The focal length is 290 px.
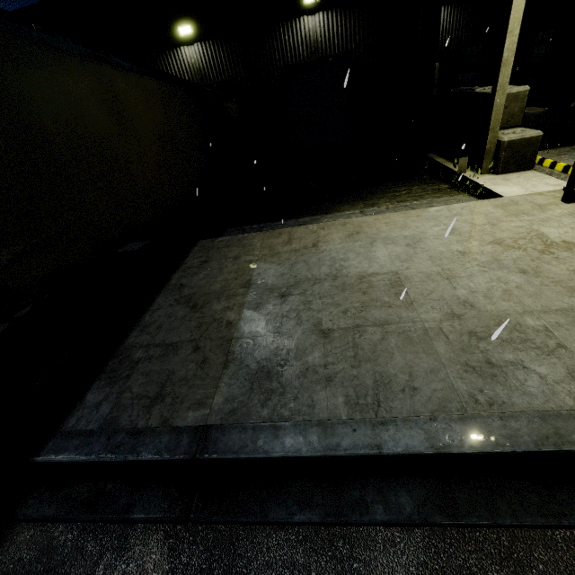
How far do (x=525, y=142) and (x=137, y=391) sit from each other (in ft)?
34.3

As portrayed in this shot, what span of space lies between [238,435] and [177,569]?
3.33 ft

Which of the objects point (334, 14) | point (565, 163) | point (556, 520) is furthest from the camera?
point (334, 14)

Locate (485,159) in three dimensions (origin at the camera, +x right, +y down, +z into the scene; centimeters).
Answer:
(563, -364, 817)

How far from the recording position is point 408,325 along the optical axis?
3.61 meters

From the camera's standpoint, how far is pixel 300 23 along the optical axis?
1127 cm

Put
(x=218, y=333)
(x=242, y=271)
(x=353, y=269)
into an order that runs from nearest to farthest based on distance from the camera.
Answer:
(x=218, y=333) < (x=353, y=269) < (x=242, y=271)

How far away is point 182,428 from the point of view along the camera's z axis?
2941 millimetres

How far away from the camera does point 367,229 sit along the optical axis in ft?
20.1

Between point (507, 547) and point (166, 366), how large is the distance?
3.67 metres

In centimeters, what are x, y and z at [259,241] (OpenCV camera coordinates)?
(-65, -107, 662)

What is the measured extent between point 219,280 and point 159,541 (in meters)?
3.75

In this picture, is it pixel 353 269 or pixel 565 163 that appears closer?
pixel 353 269

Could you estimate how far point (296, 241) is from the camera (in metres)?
6.28

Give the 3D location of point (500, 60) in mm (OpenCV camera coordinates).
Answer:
(5198, -5527, 7004)

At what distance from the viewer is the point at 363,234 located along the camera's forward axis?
19.5 ft

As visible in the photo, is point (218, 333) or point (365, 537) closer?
point (365, 537)

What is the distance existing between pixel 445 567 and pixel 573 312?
3.07 metres

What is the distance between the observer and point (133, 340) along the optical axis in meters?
4.36

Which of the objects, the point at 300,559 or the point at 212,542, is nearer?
the point at 300,559

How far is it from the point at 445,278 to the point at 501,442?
2.48 meters

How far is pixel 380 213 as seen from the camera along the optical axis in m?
8.32

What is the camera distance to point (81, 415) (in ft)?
10.9
